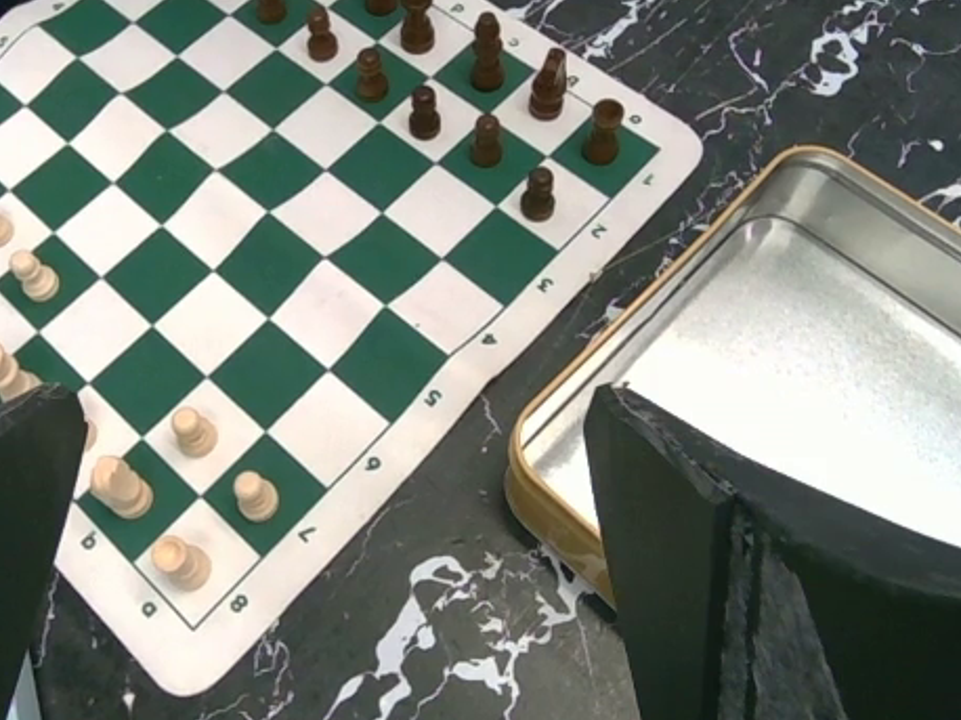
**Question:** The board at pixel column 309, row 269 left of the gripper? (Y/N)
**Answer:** Y

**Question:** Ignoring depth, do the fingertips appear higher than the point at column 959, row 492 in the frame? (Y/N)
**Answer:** Y

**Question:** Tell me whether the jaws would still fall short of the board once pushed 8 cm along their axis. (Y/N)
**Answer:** Y

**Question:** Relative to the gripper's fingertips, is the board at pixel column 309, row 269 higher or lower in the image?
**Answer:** higher

